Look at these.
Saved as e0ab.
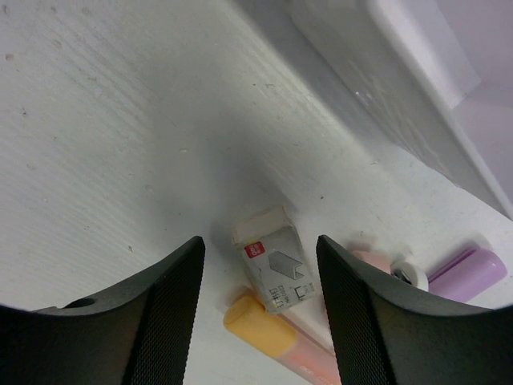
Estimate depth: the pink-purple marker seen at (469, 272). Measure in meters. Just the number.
0.182
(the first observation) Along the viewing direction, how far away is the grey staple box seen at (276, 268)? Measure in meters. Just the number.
0.158
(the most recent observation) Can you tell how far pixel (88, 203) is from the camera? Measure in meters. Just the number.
0.146
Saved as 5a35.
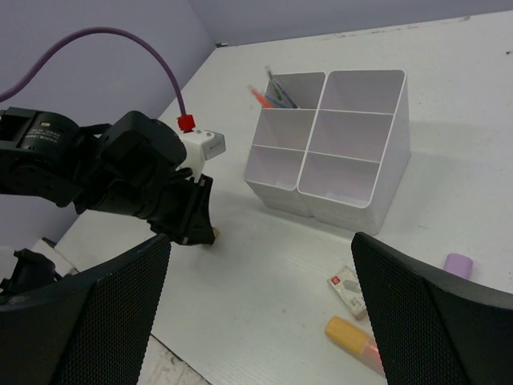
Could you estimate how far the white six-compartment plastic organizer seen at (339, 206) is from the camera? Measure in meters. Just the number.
0.363
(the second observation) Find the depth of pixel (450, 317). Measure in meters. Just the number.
0.072
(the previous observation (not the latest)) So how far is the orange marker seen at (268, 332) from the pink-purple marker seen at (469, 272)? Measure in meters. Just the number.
0.122
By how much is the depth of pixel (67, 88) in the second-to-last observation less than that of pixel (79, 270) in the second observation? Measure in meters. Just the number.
0.494
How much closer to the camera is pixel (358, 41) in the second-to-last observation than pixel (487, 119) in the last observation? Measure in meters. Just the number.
0.333
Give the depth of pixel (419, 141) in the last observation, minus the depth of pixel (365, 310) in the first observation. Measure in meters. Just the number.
0.362
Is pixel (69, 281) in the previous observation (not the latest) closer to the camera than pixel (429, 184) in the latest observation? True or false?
True
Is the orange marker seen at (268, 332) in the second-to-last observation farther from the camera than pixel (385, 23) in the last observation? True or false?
False
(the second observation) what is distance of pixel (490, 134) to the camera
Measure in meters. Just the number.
0.399
